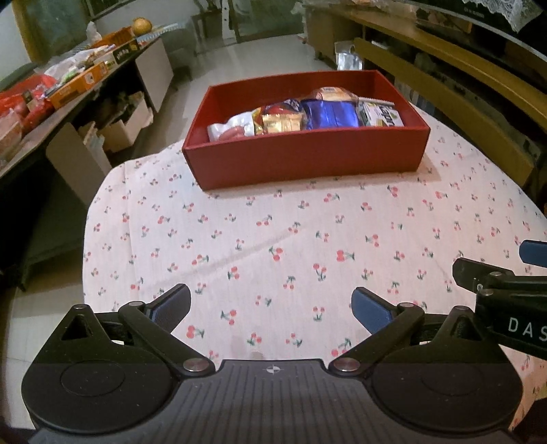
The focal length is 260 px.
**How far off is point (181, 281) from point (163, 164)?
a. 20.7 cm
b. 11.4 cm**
a

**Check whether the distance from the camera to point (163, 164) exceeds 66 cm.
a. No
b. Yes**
a

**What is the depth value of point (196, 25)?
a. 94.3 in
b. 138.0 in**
a

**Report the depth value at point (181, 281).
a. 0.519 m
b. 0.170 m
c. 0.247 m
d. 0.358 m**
c

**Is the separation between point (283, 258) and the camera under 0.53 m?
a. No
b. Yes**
b

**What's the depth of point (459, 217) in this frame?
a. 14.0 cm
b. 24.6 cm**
b

